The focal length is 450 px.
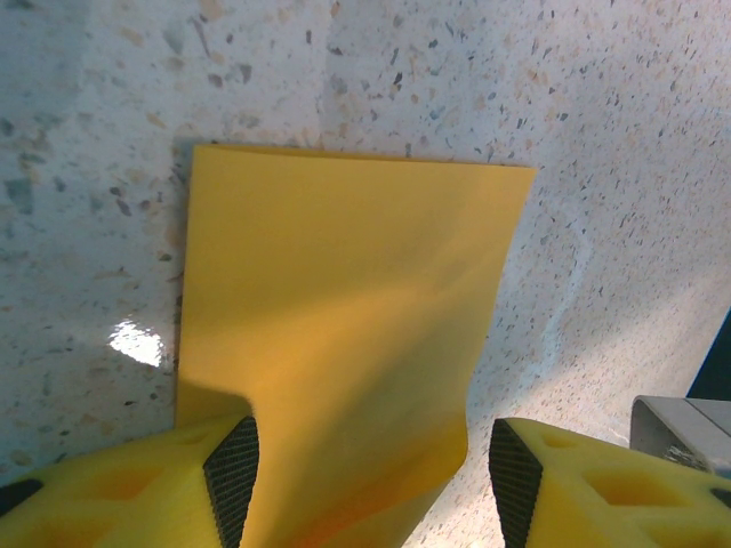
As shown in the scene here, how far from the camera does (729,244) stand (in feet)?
1.131

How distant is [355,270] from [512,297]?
7.3 centimetres

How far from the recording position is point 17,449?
0.214 ft

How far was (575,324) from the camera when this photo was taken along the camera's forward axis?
0.193m

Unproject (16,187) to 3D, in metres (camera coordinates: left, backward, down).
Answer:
(0.042, -0.054, -0.010)

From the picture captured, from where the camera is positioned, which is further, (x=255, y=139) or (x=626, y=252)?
(x=626, y=252)

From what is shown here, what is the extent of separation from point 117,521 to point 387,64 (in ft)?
0.268

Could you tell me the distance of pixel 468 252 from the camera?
0.117 metres

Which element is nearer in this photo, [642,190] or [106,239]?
[106,239]

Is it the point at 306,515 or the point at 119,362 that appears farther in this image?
the point at 306,515

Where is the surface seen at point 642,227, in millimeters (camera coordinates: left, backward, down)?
(-126, -201, -21)

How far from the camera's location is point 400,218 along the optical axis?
0.095 metres

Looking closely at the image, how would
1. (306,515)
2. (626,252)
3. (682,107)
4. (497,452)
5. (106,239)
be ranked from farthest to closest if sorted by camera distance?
(626,252)
(682,107)
(306,515)
(497,452)
(106,239)

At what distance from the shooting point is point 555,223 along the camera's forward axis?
145 millimetres

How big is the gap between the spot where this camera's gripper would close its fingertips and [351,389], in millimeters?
17

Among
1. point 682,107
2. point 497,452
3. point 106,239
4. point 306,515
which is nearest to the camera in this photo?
point 106,239

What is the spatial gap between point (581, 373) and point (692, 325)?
0.224 metres

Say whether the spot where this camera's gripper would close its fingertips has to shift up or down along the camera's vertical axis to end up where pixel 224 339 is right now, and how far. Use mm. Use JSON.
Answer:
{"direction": "up", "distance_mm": 22}

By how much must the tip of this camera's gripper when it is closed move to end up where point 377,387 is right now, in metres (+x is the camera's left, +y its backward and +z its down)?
(-0.002, -0.022, -0.005)

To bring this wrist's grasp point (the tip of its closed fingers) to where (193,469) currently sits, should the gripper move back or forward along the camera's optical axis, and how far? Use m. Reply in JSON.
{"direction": "back", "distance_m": 0.025}

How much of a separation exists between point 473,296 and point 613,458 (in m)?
0.063

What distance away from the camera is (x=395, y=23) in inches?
3.08

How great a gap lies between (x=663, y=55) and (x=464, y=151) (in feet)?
0.330

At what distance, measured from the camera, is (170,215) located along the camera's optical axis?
66 millimetres

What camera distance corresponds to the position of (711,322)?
43.4cm

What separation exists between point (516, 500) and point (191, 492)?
0.056 metres

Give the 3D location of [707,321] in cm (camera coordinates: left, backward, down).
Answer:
(-32.4, -41.6, 4.5)
